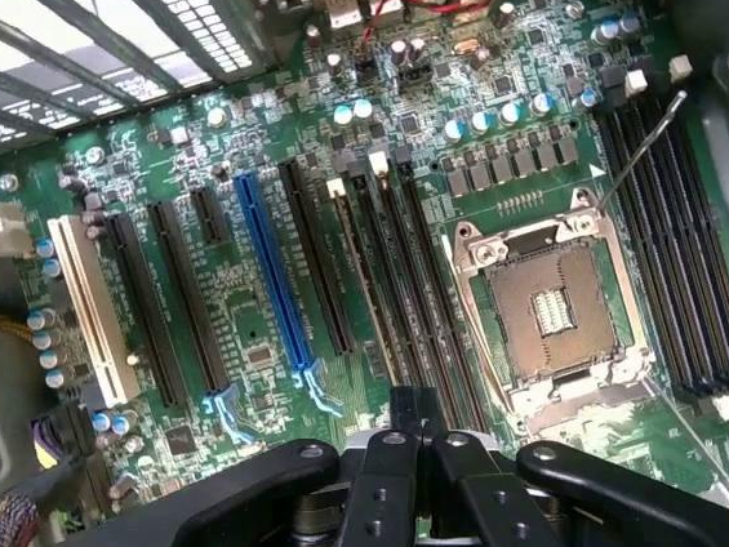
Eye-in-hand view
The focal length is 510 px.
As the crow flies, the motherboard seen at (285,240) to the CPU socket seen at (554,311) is 5.0 inches.
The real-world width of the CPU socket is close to 3.0 inches.
